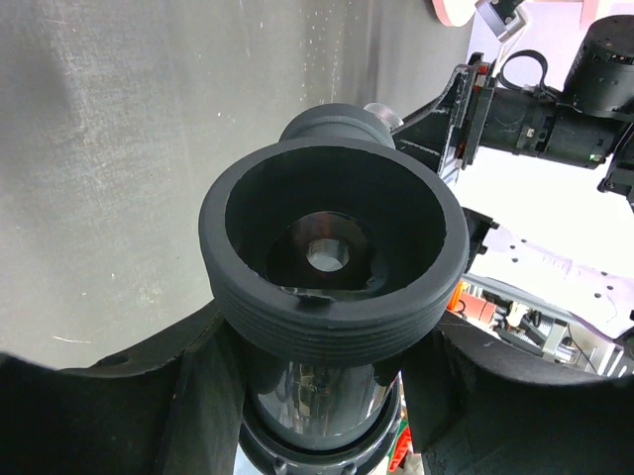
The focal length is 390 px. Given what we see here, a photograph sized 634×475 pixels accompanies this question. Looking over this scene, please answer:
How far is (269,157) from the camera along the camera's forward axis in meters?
0.097

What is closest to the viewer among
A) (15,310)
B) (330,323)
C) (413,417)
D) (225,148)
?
(330,323)

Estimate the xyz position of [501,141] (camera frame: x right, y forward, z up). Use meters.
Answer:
(0.168, 0.360, 0.091)

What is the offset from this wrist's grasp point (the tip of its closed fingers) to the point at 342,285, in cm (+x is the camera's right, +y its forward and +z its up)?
(0.6, -2.5, 0.4)

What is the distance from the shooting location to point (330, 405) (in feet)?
0.325

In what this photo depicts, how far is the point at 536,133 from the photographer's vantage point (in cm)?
34.4

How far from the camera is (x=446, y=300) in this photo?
78 millimetres

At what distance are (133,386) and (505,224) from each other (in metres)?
0.889

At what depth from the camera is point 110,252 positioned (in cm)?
26.4

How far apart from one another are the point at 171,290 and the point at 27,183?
0.445ft

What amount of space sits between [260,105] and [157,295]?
0.587 feet

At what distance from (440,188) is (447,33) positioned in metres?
0.590

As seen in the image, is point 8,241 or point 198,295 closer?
point 8,241

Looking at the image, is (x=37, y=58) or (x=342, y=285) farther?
(x=37, y=58)

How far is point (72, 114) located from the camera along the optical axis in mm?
218

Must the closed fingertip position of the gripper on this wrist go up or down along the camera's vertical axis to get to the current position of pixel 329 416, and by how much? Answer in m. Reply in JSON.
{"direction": "down", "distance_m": 0.029}

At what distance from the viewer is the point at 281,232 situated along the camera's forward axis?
11.7 centimetres

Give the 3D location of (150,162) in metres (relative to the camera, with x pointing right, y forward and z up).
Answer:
(-0.119, 0.266, 0.052)

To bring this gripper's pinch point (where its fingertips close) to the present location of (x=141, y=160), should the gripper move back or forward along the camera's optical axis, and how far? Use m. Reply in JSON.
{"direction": "forward", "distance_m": 0.111}

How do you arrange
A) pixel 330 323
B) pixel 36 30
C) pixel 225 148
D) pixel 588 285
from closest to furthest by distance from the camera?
pixel 330 323
pixel 36 30
pixel 225 148
pixel 588 285

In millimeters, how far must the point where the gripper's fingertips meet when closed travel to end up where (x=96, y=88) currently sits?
185

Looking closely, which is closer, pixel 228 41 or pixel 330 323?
pixel 330 323

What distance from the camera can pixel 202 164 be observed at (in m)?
0.301

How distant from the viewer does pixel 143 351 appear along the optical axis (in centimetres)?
8.1

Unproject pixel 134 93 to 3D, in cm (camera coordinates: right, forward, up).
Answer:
(-11.8, 24.1, 9.1)

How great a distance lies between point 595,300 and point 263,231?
1.681ft

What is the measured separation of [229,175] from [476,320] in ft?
3.849
